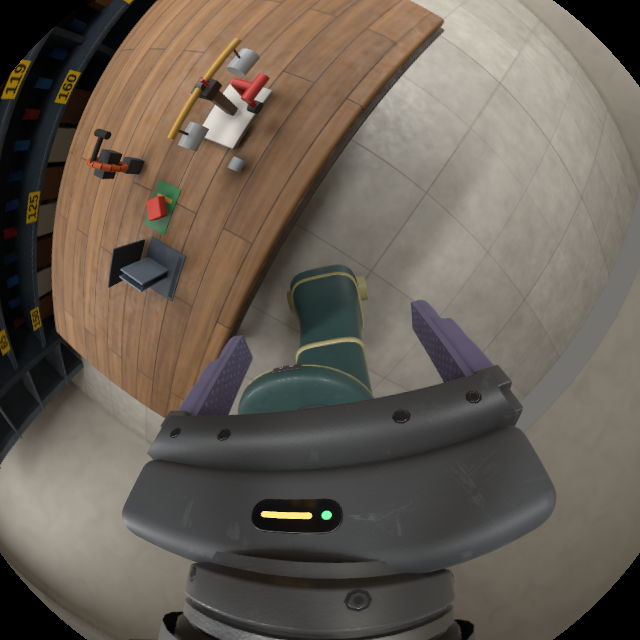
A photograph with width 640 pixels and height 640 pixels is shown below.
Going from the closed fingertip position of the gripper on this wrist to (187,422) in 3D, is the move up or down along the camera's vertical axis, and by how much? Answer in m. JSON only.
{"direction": "down", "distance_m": 0.027}

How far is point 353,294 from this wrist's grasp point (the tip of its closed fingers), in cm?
100.9

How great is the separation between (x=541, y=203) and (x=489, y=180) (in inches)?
21.93

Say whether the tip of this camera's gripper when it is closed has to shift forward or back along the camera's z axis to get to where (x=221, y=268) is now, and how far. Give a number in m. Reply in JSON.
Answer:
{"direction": "forward", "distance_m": 0.438}

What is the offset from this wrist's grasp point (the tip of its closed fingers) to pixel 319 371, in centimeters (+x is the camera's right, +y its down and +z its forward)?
(-0.5, 9.4, 31.1)

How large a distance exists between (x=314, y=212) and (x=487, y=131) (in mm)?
1313

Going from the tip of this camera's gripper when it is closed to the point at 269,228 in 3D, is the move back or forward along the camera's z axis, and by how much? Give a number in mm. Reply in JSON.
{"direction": "forward", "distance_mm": 390}

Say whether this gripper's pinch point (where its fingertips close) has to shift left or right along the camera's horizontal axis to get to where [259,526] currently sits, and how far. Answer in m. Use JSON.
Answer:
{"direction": "left", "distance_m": 0.017}

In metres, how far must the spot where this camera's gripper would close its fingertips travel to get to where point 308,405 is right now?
0.36

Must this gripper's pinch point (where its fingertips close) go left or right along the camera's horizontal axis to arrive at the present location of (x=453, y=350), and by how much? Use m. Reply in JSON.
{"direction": "right", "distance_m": 0.052}

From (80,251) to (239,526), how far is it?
108.2 centimetres

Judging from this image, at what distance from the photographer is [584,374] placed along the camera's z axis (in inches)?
65.90

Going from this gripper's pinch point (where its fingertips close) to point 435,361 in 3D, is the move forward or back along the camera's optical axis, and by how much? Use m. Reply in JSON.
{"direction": "back", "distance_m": 0.044}

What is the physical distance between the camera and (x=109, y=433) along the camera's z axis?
2.15 metres

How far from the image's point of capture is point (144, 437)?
2.50 m

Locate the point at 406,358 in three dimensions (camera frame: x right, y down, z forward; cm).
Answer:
(64.3, 28.6, 168.0)

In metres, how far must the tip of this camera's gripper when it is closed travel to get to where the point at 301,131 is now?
0.53

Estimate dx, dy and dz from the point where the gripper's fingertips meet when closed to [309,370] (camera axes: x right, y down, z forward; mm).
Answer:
(-25, 92, 311)

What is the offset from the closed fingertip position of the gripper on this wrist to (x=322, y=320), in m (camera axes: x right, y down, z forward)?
(0.007, -0.006, 0.906)

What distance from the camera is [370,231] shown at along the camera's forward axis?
129.8cm
